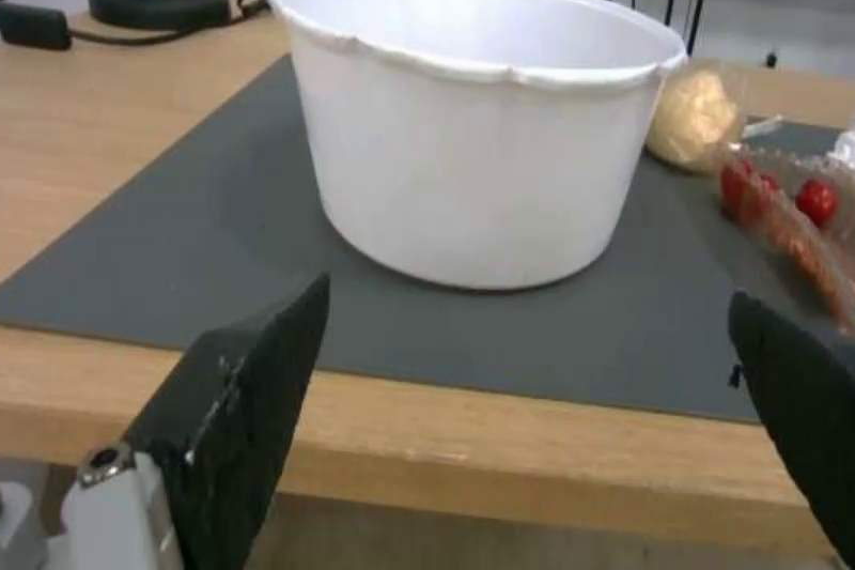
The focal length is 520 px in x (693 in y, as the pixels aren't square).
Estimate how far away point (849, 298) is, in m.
0.270
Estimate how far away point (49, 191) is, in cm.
29.9
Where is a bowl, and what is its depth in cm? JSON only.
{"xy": [476, 124], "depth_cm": 22.1}
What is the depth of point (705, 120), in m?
0.402
